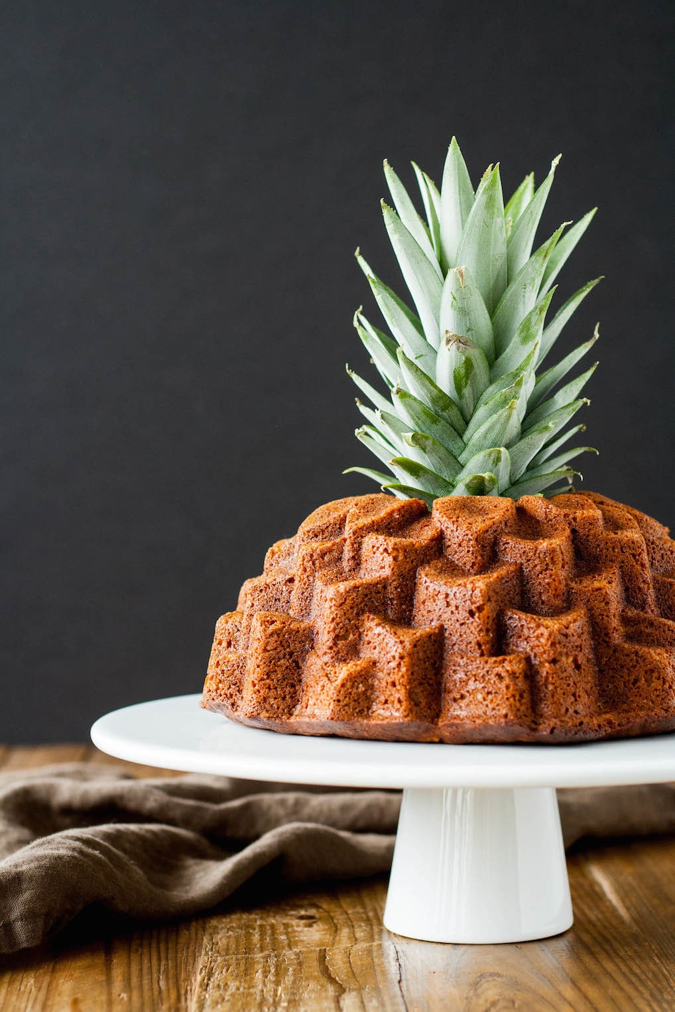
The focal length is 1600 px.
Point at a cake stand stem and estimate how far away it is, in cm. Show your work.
Pixel: (478, 866)
Edges: (392, 873), (565, 862)
Size in pixels = √((565 - 392)² + (873 - 862)²) = 173 px
Physical size ≈ 7.5 cm
Depth = focal length × physical size / size in pixels = 1600 × 7.5 / 173 = 69.4 cm
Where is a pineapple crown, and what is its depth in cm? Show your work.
Pixel: (471, 344)
Edges: (453, 138), (471, 493)
Size in pixels = √((471 - 453)² + (493 - 138)²) = 355 px
Physical size ≈ 15.8 cm
Depth = focal length × physical size / size in pixels = 1600 × 15.8 / 355 = 71.2 cm
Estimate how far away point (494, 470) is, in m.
0.69
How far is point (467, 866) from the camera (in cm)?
68.7
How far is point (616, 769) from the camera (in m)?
0.57
